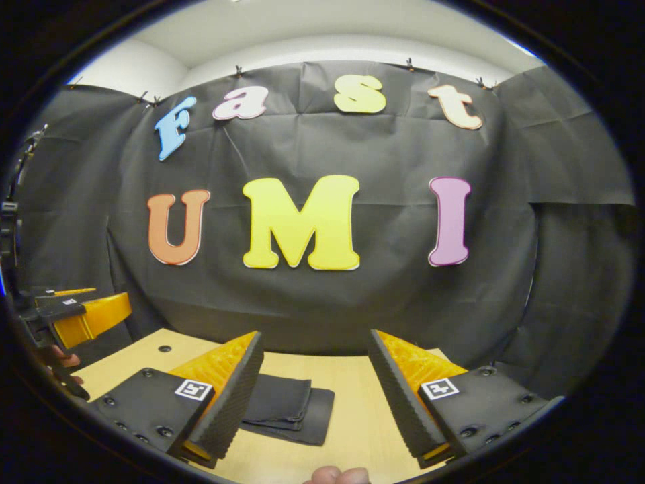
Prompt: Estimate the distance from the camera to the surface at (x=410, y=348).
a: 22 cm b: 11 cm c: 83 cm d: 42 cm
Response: b: 11 cm

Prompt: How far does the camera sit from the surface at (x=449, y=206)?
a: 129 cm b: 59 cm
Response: b: 59 cm

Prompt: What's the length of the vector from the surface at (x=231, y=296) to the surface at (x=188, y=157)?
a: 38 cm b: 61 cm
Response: b: 61 cm

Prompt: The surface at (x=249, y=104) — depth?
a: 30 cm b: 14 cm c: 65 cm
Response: c: 65 cm

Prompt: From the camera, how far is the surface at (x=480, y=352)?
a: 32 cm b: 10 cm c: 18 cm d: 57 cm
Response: d: 57 cm

